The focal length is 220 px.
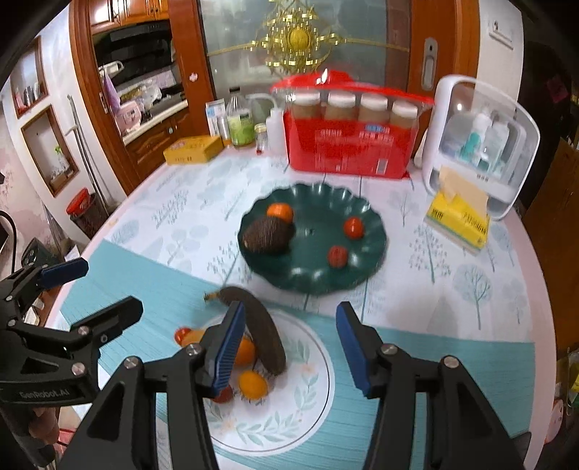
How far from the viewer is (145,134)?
1.11m

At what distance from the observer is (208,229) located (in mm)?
408

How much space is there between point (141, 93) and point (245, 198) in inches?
60.52

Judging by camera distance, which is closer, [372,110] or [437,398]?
[437,398]

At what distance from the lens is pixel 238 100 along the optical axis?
1.652 feet

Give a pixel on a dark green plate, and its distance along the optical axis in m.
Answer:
[361, 268], 0.311 m

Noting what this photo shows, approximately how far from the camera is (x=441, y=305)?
274 mm

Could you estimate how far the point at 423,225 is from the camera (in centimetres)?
37.9

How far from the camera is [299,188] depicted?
1.406 ft

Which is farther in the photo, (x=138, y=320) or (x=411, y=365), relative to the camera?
(x=138, y=320)

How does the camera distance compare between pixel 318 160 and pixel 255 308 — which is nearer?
pixel 255 308

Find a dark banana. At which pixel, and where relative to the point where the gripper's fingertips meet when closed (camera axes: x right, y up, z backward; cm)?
(261,333), offset (-3.6, -6.4, -11.9)

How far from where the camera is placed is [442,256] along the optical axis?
329 millimetres

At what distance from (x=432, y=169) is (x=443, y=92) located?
17.6cm

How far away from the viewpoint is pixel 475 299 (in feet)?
0.88

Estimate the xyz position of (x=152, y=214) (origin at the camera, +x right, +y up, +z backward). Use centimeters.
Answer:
(-33.4, 8.2, -45.6)

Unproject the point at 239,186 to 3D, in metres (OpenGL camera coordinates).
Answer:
(-0.118, 0.144, -0.489)

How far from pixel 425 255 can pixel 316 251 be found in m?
0.20

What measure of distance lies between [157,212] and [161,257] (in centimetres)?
16.1

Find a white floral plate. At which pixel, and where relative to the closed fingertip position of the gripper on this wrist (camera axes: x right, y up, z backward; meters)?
(290, 416), offset (-0.002, -0.161, -0.077)
